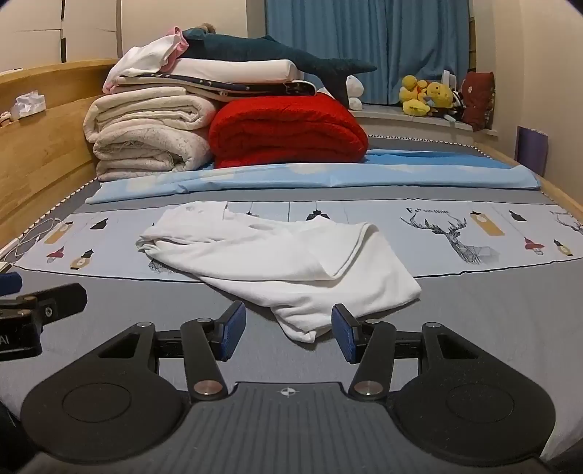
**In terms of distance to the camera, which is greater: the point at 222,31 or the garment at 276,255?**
the point at 222,31

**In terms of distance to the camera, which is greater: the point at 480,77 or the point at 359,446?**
the point at 480,77

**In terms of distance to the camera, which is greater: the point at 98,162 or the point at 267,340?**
the point at 98,162

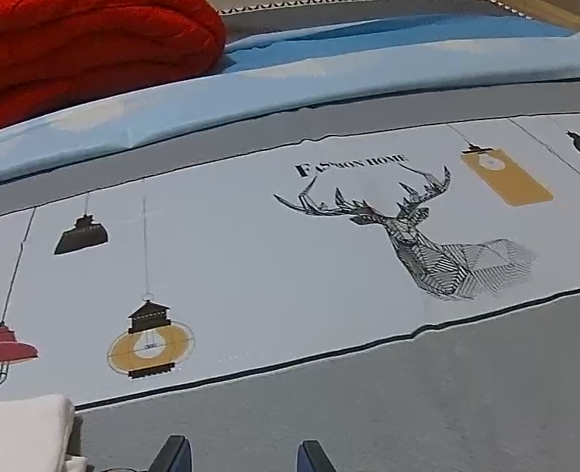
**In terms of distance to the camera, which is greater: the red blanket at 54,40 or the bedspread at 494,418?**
the red blanket

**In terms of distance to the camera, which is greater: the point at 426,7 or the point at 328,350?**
the point at 426,7

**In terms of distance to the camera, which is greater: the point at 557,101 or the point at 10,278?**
the point at 557,101

